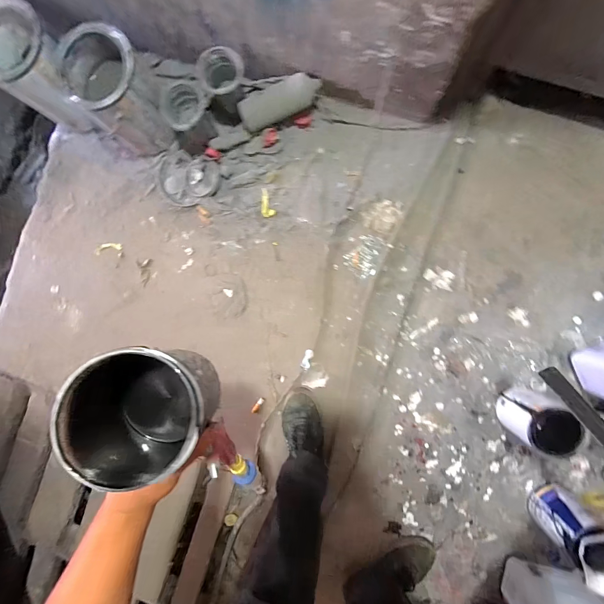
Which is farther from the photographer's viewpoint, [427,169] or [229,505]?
[229,505]

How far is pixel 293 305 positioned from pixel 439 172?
0.474 metres

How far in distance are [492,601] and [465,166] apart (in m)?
1.078

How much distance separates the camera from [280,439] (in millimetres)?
759

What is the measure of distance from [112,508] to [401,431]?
0.646 meters

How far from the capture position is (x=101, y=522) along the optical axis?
0.876ft

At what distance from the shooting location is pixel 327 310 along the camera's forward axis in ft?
2.485

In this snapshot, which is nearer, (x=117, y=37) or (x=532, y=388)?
(x=117, y=37)

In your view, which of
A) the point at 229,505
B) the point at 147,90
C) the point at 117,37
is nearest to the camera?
the point at 117,37

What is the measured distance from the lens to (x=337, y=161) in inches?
30.45

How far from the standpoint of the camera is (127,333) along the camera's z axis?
0.818m

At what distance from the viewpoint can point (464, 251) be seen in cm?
72.0

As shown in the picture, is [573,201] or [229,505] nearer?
[573,201]

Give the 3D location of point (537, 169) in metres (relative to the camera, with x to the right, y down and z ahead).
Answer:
(0.566, -0.317, 0.726)

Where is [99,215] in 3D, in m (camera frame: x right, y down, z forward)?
(-0.569, -0.241, 0.849)

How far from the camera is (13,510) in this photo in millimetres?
842

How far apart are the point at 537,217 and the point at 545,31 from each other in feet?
1.184

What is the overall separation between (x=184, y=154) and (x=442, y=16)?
62.2 cm

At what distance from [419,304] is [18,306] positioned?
1109 millimetres

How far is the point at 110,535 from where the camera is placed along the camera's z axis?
26.1cm

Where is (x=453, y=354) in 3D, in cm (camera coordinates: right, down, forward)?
(36.4, 12.8, 71.2)

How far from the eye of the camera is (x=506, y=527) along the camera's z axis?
725mm

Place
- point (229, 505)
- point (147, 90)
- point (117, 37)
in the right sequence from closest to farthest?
point (117, 37) → point (147, 90) → point (229, 505)
